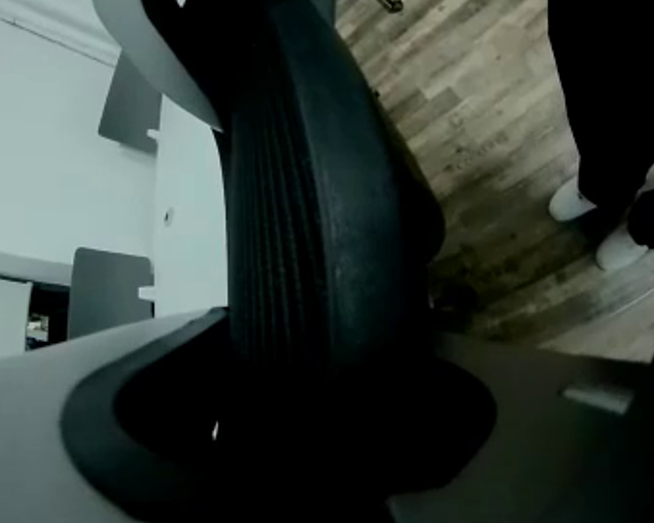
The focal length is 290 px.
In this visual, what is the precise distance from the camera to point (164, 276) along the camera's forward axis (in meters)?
0.805

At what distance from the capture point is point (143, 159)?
3.218 feet

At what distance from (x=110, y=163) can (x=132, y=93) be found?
0.338 m

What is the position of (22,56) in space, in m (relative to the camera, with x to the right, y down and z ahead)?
(-1.247, -0.747, 0.582)

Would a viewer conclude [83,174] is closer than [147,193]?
Yes

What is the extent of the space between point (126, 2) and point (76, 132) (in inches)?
45.51

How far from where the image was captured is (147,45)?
0.267 feet

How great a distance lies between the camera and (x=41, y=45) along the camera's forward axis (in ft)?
2.143

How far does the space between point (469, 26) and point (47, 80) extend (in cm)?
184.7

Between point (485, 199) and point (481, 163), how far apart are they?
0.453ft

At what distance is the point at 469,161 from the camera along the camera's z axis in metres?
1.054

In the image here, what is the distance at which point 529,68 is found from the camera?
857mm

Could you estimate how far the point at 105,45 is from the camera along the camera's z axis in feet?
2.881

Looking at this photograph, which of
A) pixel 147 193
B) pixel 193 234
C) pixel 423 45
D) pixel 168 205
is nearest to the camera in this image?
pixel 193 234

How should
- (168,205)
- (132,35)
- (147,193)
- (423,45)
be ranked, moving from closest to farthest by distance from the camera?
(132,35)
(168,205)
(147,193)
(423,45)

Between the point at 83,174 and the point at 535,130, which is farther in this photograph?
the point at 535,130

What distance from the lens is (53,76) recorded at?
2.297ft

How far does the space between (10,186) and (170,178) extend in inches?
20.97

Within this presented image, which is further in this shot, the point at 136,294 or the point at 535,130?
the point at 535,130

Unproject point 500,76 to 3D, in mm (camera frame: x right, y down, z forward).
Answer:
(715, -656, 927)

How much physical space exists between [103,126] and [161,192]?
1.111 feet

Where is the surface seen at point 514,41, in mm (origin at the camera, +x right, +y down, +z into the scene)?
(794, -786, 866)

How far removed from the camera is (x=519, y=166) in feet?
3.123
